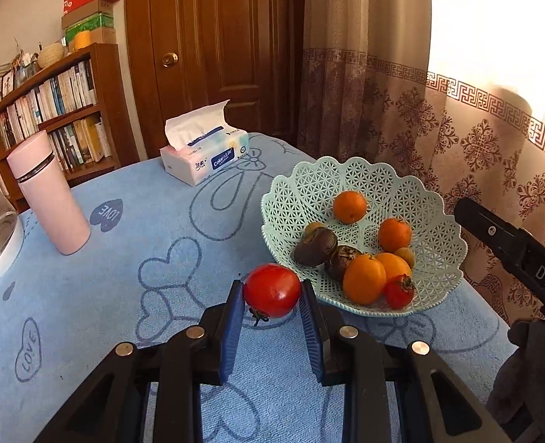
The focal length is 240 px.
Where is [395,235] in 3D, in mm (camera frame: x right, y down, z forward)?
(129, 15, 229)

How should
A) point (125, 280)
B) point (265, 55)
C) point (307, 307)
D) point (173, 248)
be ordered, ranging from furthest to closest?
point (265, 55), point (173, 248), point (125, 280), point (307, 307)

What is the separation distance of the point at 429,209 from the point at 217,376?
0.927 ft

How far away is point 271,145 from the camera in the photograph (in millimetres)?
446

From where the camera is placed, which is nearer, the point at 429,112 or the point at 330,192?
the point at 330,192

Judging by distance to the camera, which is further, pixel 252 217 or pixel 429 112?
pixel 429 112

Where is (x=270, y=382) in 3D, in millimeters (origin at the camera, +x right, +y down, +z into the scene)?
(-2, 122, 152)

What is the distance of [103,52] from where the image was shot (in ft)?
1.951

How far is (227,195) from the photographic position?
1.061 ft

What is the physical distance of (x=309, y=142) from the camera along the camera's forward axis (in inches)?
38.33

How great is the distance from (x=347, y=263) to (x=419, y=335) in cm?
10.1

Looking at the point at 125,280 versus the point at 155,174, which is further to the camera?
the point at 155,174

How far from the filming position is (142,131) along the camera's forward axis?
1.013 meters

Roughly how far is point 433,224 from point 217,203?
0.894 feet

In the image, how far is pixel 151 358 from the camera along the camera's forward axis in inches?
2.55

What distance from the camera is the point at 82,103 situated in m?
0.690

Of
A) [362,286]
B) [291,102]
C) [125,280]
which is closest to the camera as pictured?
[362,286]

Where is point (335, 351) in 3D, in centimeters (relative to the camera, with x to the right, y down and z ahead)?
(2.1, 4.4, 7.0)

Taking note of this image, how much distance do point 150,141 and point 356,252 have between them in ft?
3.847

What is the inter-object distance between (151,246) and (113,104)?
91.3 cm

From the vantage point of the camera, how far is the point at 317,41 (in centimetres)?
68.8

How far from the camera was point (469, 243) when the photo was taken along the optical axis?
507 millimetres

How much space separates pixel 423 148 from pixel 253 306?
696mm
